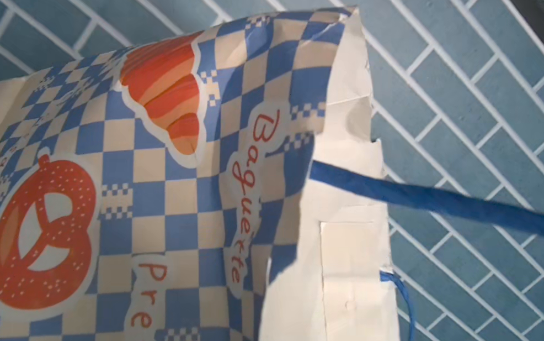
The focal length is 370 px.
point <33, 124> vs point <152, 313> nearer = point <152, 313>
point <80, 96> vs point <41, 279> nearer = point <41, 279>
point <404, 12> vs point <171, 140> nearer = point <171, 140>
